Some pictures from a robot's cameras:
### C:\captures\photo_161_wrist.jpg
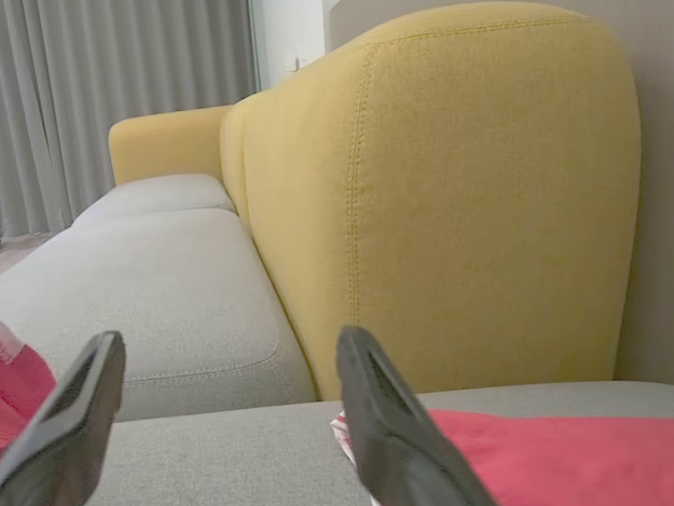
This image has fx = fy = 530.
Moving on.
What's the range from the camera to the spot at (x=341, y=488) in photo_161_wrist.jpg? 30.4 centimeters
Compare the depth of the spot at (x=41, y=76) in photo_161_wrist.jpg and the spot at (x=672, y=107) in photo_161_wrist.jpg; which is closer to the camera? The spot at (x=672, y=107) in photo_161_wrist.jpg
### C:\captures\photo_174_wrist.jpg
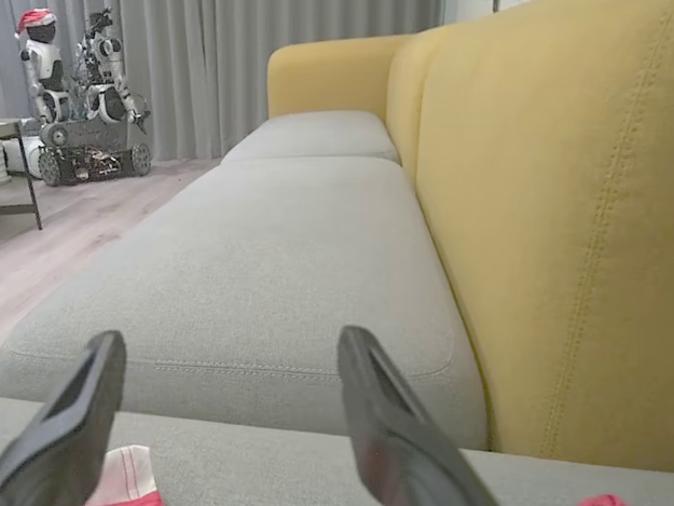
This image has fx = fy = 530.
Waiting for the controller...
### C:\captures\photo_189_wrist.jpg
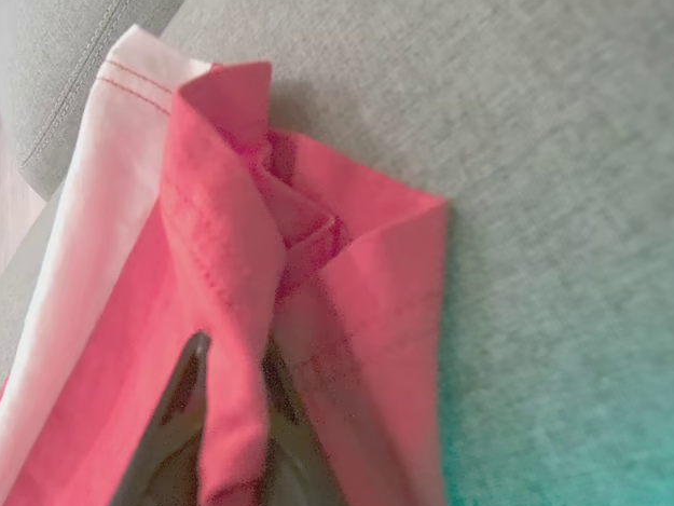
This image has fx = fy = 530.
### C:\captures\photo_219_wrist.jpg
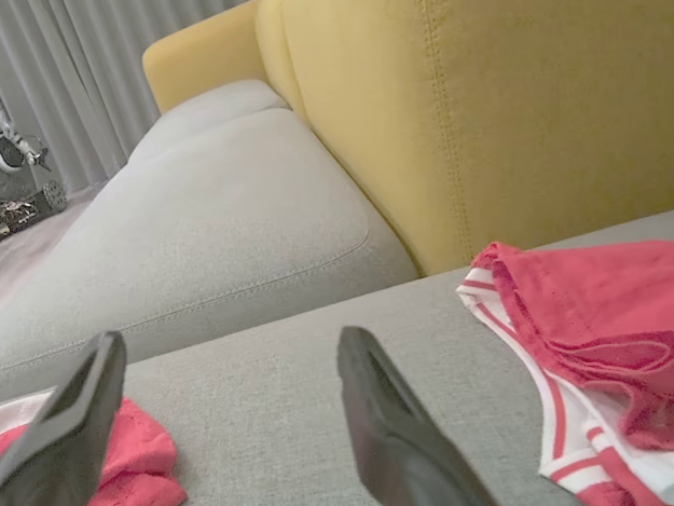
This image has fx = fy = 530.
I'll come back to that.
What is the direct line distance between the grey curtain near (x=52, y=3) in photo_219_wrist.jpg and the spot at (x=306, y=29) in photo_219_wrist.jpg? 299.2 centimeters
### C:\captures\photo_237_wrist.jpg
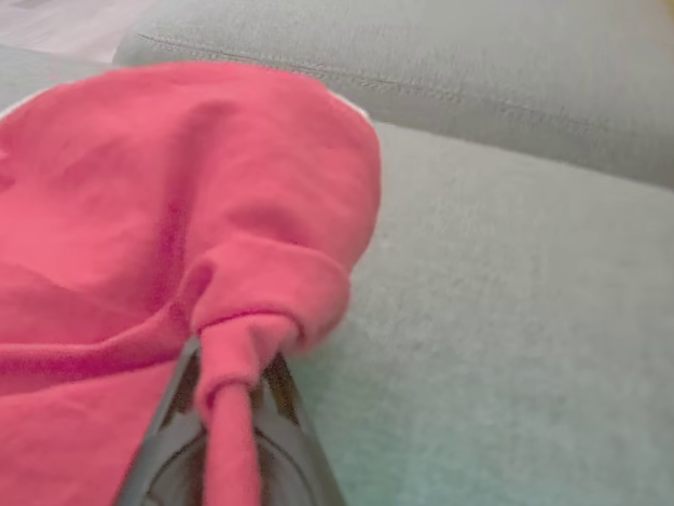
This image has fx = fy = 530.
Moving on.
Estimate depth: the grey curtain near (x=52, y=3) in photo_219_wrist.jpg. 313.9 centimeters
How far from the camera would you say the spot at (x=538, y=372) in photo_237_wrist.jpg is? 16.0 centimeters
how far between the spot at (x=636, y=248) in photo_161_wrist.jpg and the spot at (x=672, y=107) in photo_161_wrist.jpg 13.8 centimeters
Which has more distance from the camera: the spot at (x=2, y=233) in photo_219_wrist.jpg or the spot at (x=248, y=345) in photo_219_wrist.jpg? The spot at (x=2, y=233) in photo_219_wrist.jpg
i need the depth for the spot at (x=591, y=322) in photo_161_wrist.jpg 58.8 centimeters
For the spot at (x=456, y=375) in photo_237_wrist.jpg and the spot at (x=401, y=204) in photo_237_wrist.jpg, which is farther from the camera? The spot at (x=401, y=204) in photo_237_wrist.jpg
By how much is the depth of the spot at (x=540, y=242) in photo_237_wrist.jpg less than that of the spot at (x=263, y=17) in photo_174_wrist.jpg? 320.3 centimeters
